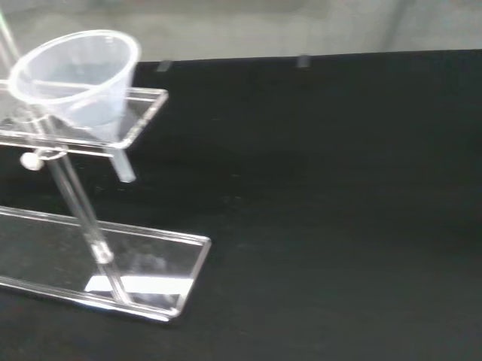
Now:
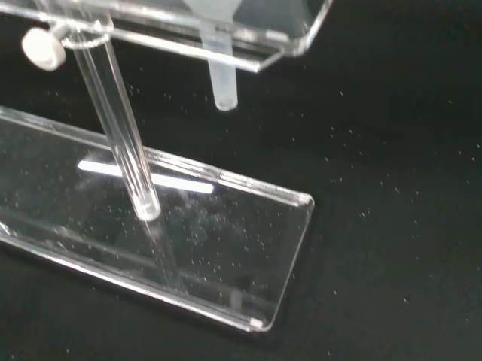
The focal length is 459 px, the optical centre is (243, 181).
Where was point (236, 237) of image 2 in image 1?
[160, 266]
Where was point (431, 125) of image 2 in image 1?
[289, 187]
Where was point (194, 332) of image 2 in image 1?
[131, 323]
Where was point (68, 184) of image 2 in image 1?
[55, 249]
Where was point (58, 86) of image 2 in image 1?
[49, 191]
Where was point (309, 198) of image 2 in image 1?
[208, 239]
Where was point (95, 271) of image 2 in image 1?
[71, 297]
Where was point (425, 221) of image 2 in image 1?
[279, 244]
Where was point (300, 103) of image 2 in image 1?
[207, 183]
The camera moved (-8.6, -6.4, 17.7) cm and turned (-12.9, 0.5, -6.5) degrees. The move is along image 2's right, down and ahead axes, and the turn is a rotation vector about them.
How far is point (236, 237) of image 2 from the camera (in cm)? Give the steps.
In image 1: (160, 266)
Lens distortion: small
Without the rotation = (160, 266) rotated by (12.9, -0.5, 6.5) degrees = (154, 152)
Parallax in y = 152 - 237 = -85 px
Pixels from centre = 152 - 181 = -29 px
Depth = (focal length · move down - pixels from centre · move ahead) / parallax = (459 · (-6.4) - (-29) · 17.7) / (-85) = (-2937.6 - (-513.3)) / (-85) = -2424.3 / (-85) = 28.5 cm
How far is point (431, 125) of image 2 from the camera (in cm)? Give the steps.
In image 1: (289, 187)
Lens distortion: small
Without the rotation = (289, 187) rotated by (12.9, -0.5, 6.5) degrees = (291, 88)
Parallax in x = 291 - 431 = -140 px
Pixels from centre = 291 - 243 = 48 px
Depth = (focal length · move right - pixels from centre · move ahead) / parallax = (459 · (-8.6) - 48 · 17.7) / (-140) = (-3947.4 - 849.6) / (-140) = -4797 / (-140) = 34.3 cm
